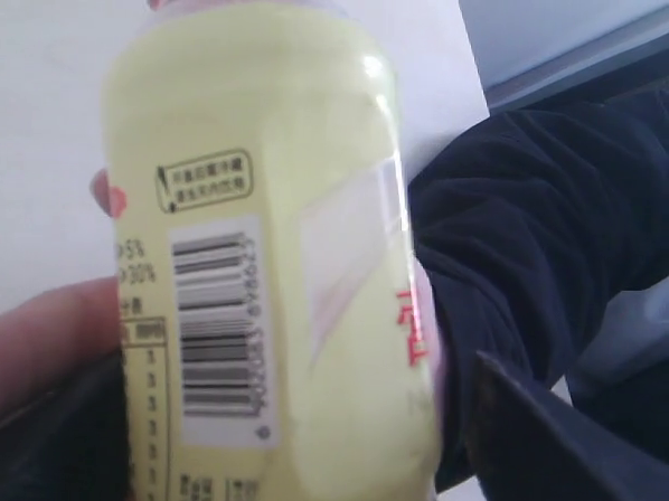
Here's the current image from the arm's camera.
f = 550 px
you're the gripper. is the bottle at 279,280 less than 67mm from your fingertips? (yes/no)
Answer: yes
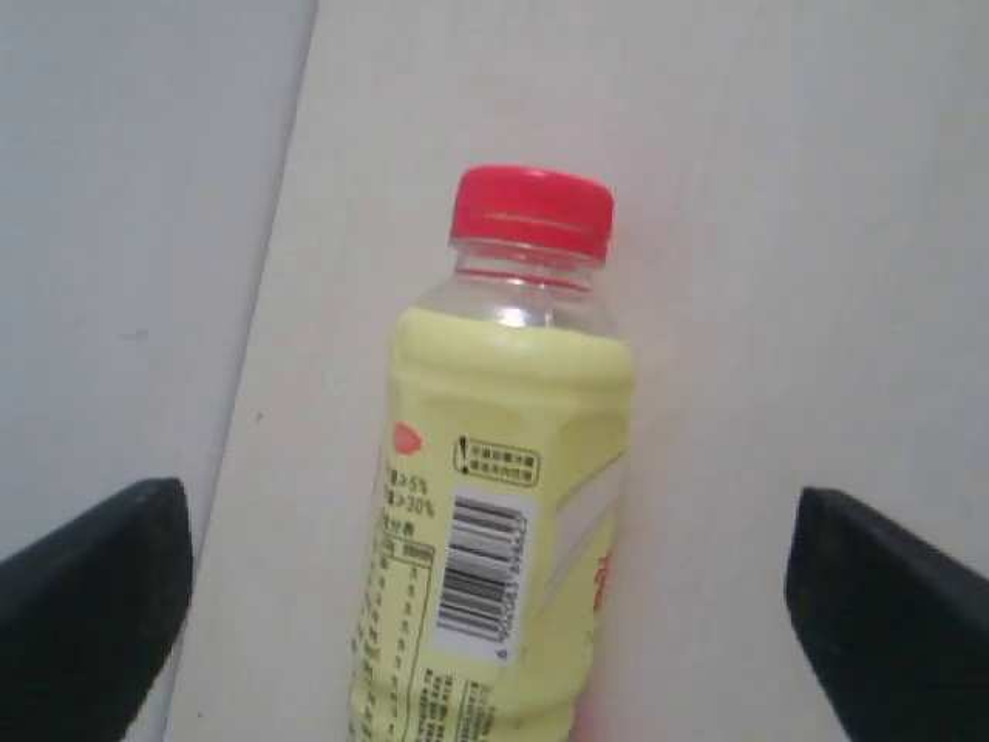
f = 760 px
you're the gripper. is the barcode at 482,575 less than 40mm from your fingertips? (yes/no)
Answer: no
